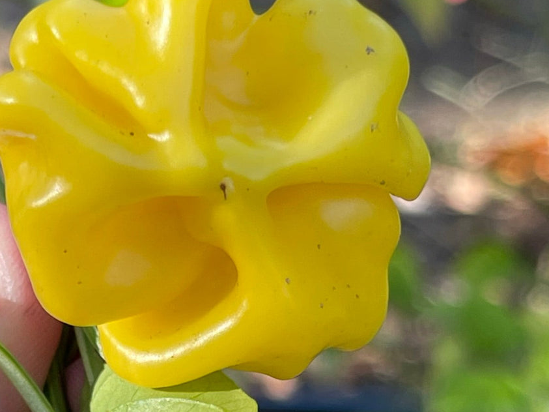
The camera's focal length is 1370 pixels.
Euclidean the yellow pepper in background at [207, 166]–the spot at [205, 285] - 0.016 meters
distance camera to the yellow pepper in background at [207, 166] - 0.133 meters
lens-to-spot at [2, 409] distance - 0.162 meters
